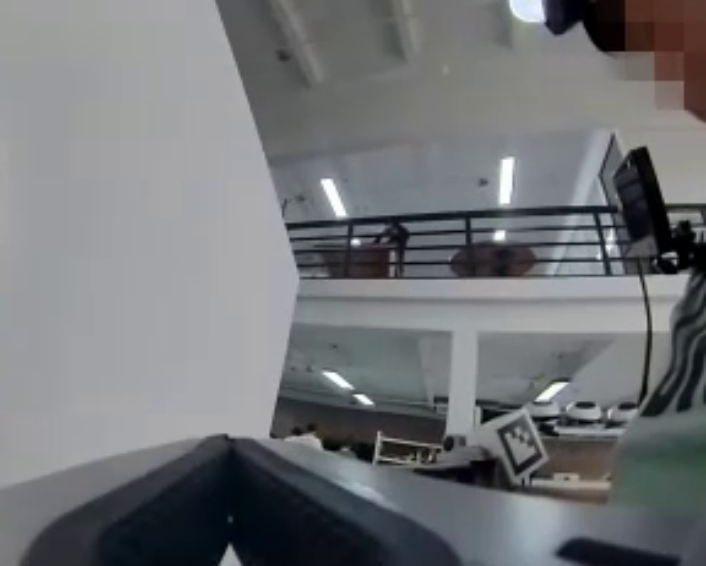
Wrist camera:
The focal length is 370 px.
how about point (491, 20), is it farther than 2.6 m from the camera
(yes/no)
Answer: Yes.
Depth estimate for point (459, 287), please. (in m) Round it.
Answer: 3.6 m, roughly.
From the camera's point of view, which is nearer: point (202, 20) or point (67, 199)?
Answer: That's point (67, 199).
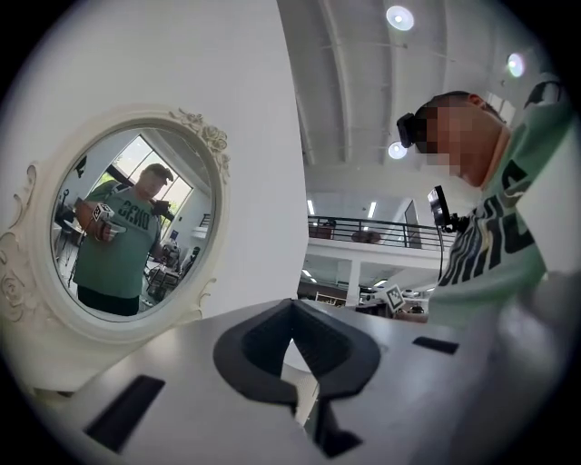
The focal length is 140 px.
how about point (380, 144), is it farther than 6 m from the camera
(yes/no)
Answer: No.
Depth estimate for point (405, 232), please. (in m) Round it.
Answer: 3.4 m, roughly.
From the camera's point of view, which is nearer: point (279, 235) or point (194, 238)?
Answer: That's point (194, 238).
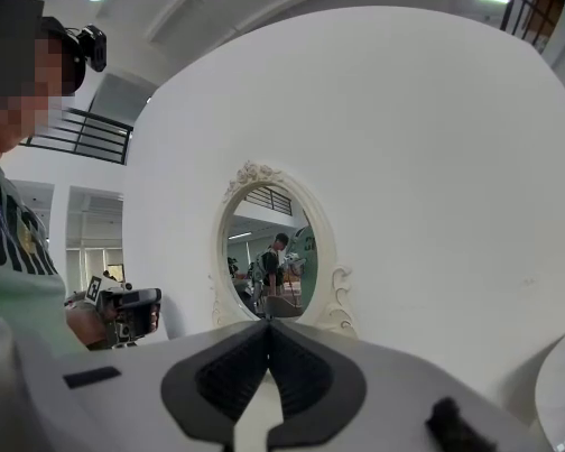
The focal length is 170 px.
how about point (424, 209), is it farther than 0.8 m from the camera
(yes/no)
Answer: No.
Depth estimate for point (142, 149), please. (in m) Round it.
Answer: 1.6 m, roughly.
From the camera's point of view, which is nearer: point (339, 151) or point (248, 122)?
Answer: That's point (339, 151).
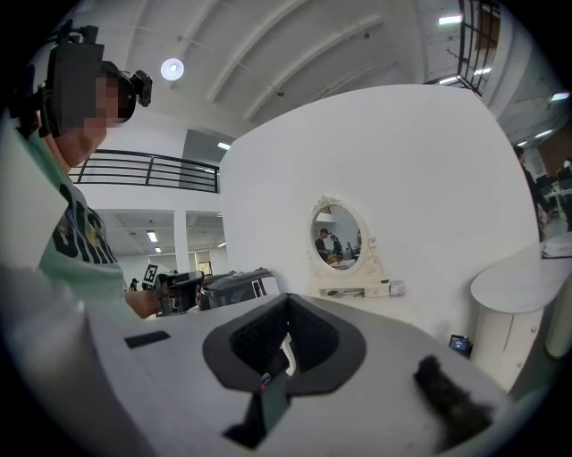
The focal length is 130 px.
how about point (187, 260), is it farther than 3 m from the camera
(yes/no)
Answer: No.
Depth estimate for point (316, 226), please. (in m) Round it.
Answer: 1.3 m, roughly.
From the camera's point of view, which is nearer: point (189, 168) or point (216, 301)?
Answer: That's point (216, 301).
